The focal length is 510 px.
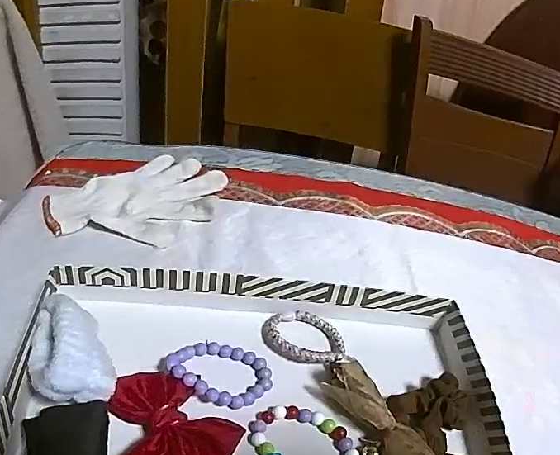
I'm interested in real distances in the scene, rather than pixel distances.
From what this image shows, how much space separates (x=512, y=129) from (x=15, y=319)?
0.970 meters

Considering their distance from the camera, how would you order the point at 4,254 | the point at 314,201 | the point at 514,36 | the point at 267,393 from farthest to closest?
1. the point at 514,36
2. the point at 314,201
3. the point at 4,254
4. the point at 267,393

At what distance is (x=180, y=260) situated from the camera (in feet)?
1.476

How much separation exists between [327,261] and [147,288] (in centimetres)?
18.0

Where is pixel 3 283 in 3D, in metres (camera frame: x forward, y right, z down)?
(0.394, -0.238, 0.039)

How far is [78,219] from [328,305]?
0.252 m

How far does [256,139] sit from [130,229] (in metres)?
0.678

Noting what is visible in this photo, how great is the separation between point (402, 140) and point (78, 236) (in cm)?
71.1

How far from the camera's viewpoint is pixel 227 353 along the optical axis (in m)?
0.360

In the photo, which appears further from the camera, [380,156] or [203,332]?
[380,156]

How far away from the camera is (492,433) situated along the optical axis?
0.315m

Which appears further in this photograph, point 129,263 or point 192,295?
point 129,263

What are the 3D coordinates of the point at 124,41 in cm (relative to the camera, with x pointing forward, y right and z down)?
(102.0, -31.1, -41.9)

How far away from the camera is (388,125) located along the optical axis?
103.0 cm

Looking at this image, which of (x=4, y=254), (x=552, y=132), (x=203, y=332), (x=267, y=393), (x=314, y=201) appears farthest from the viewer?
(x=552, y=132)

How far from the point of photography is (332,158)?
1152 mm

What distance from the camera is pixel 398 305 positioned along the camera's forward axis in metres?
0.409

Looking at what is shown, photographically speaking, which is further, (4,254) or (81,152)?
(81,152)

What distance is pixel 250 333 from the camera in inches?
15.21

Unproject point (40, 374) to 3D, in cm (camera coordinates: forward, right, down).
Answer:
(27.8, -14.8, 8.6)

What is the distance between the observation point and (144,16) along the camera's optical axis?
1.118 meters

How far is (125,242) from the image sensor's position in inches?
18.12

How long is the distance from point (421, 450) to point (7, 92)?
91.0 centimetres
